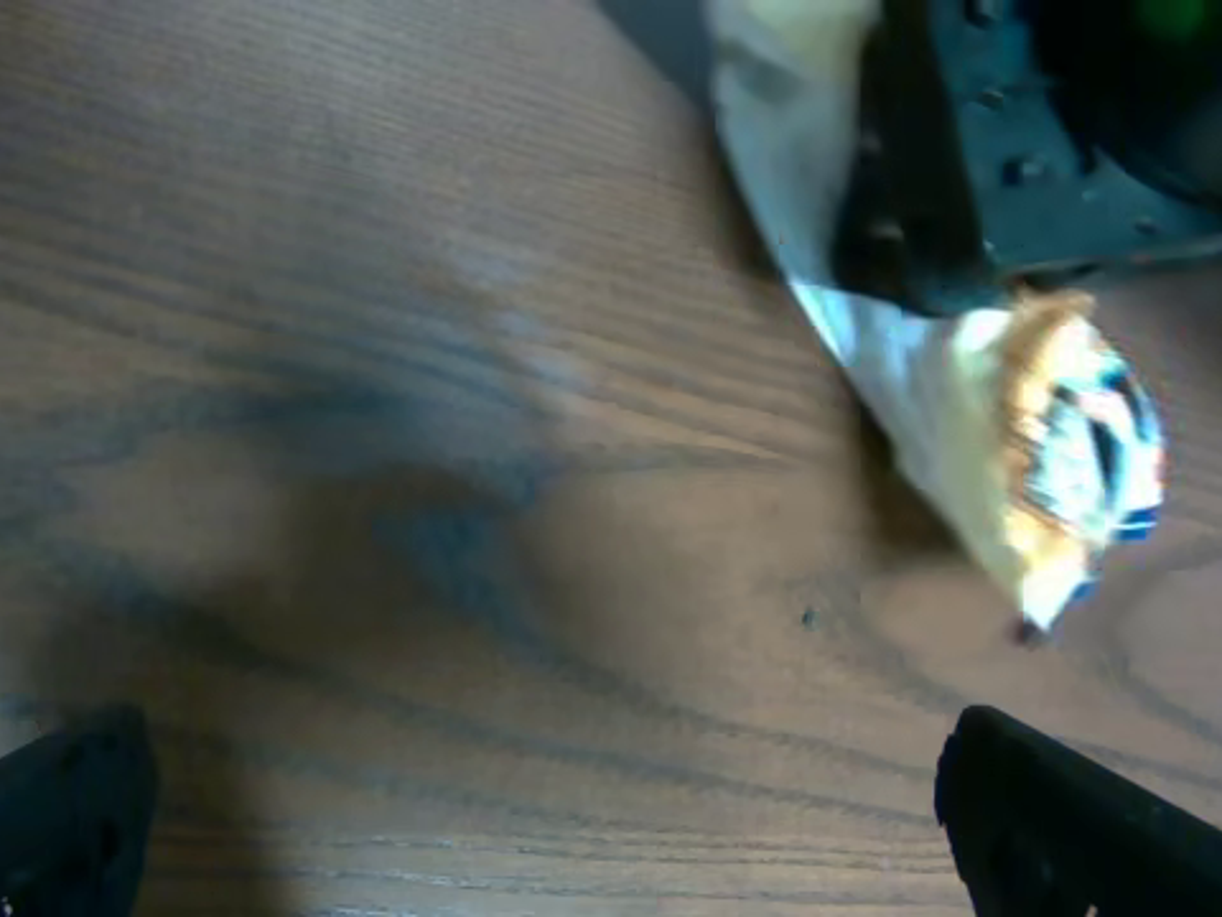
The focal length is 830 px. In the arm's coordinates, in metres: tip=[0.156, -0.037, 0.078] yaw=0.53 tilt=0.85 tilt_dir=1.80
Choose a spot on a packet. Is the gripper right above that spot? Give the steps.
Packet: at (1019, 424)
Going straight down, the gripper lands at: (401, 753)
Gap right in the picture ≈ 0.140 m
Gap up in the picture ≈ 0.078 m
Picture right, in the arm's axes = (cos(yaw), sin(yaw)) = (cos(0.53), sin(0.53)) = (0.863, 0.506)
Picture up, in the arm's axes = (-sin(yaw), cos(yaw)) = (-0.506, 0.863)
Move = gap right * picture right + gap up * picture up = 0.140 * (0.863, 0.506) + 0.078 * (-0.506, 0.863) = (0.081, 0.138) m
Goal = tip + move = (0.156, -0.037) + (0.081, 0.138) = (0.237, 0.101) m
Distance to move = sqrt(0.081^2 + 0.138^2) = 0.160 m
Lined up (within 0.02 m)? 0.160 >= 0.02, so no
